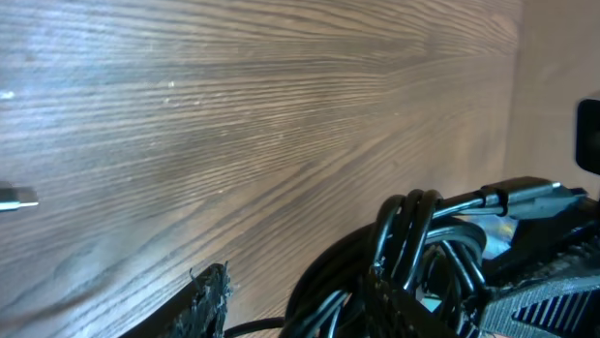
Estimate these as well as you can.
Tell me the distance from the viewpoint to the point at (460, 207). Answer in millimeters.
Approximately 137 mm.
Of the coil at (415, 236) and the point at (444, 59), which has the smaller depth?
Should be the coil at (415, 236).
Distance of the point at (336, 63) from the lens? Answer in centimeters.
Around 29.8 cm.
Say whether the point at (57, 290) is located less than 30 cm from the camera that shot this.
yes
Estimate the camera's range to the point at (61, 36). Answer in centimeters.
Looks like 15.1 cm.
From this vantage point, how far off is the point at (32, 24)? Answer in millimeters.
Approximately 143 mm.
